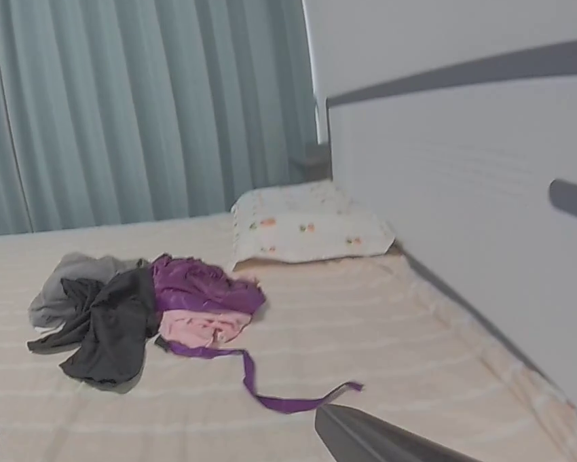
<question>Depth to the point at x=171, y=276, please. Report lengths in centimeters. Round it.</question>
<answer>The camera is 69 centimeters from the point at x=171, y=276.</answer>
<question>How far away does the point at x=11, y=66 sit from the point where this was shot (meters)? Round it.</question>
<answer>Estimated at 1.42 meters.</answer>
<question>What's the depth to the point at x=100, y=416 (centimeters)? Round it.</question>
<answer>It's about 41 centimeters away.</answer>
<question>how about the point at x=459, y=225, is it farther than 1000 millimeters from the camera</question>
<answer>No.</answer>
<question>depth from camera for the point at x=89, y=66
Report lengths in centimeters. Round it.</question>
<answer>About 153 centimeters.</answer>
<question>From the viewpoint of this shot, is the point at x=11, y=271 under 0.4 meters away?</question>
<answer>No.</answer>
